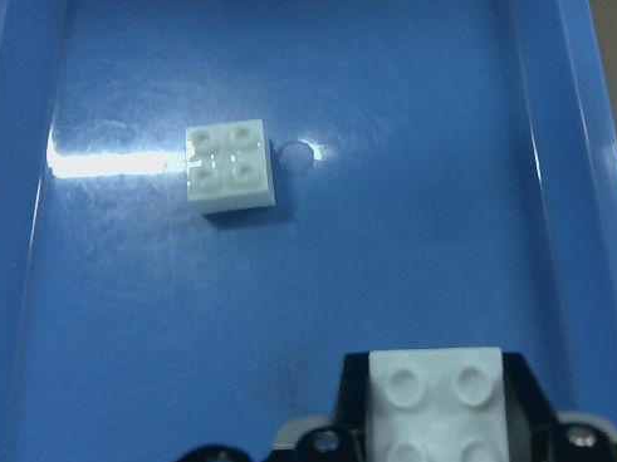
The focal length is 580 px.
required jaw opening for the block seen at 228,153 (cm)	3
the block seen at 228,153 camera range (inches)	9
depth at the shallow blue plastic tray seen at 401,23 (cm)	29
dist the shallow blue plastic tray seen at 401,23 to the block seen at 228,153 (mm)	109
